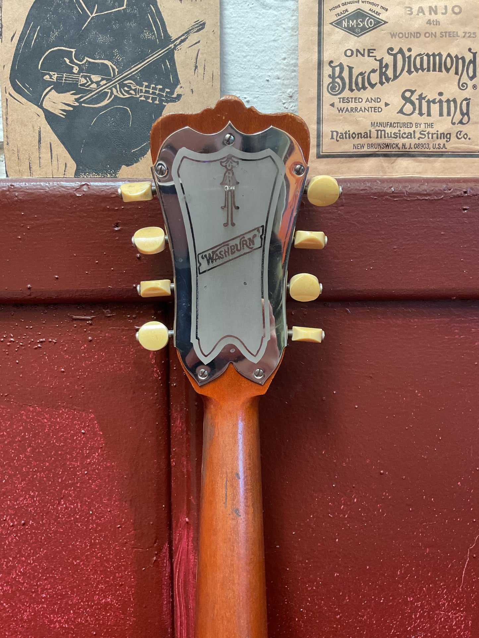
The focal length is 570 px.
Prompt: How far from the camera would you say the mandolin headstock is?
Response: 27.4 cm

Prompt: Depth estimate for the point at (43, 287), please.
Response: 31.4 cm

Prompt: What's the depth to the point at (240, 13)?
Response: 37.3 cm

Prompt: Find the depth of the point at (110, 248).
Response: 31.5 cm

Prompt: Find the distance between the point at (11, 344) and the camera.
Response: 32.3 cm

